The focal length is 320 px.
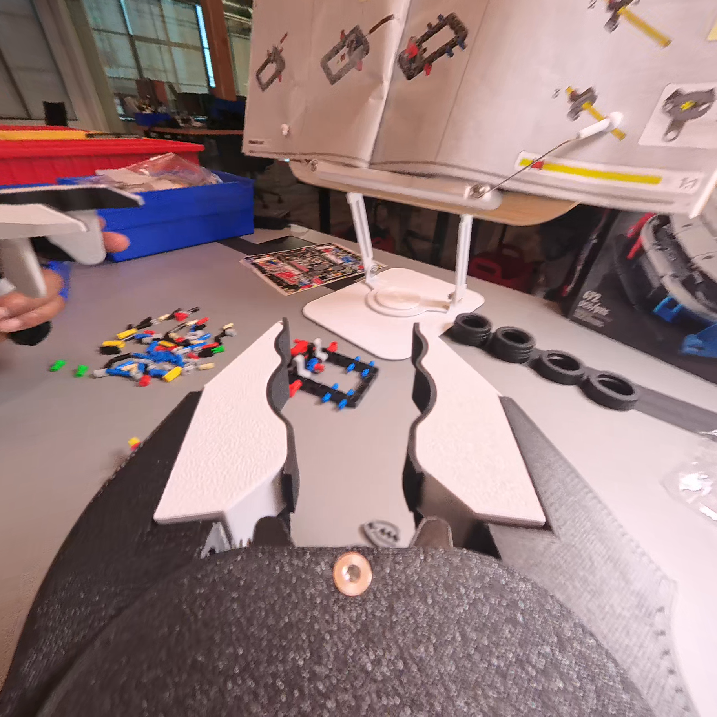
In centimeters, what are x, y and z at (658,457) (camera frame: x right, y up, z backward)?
(23.6, -7.7, -25.5)

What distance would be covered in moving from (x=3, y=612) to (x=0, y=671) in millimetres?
27

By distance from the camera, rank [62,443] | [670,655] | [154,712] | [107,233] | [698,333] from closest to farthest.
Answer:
[154,712] < [670,655] < [62,443] < [107,233] < [698,333]

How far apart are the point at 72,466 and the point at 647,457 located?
1.419 feet

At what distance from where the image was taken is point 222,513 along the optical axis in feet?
0.203

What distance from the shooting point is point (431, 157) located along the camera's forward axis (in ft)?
0.871

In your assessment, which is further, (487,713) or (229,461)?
(229,461)

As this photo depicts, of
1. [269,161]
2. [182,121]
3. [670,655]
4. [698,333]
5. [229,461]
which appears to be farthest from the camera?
[269,161]

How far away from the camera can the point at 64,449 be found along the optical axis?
235 mm

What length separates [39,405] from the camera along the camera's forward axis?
0.880ft

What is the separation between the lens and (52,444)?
23.7 cm

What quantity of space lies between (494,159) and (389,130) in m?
0.110

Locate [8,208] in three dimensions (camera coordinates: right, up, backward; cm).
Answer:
(-20.9, 9.0, -18.3)

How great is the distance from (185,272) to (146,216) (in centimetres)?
12.4

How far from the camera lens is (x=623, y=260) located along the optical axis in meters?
0.355

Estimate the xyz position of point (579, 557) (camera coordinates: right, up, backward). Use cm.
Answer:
(3.9, -3.5, -5.7)

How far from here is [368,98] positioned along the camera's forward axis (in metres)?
0.297

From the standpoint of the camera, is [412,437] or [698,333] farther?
[698,333]

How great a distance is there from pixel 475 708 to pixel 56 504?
0.888 feet

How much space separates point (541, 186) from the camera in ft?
0.788

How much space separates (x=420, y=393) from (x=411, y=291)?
0.364 m

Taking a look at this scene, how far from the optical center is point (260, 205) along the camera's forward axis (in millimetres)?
3869

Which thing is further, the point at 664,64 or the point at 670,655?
the point at 664,64
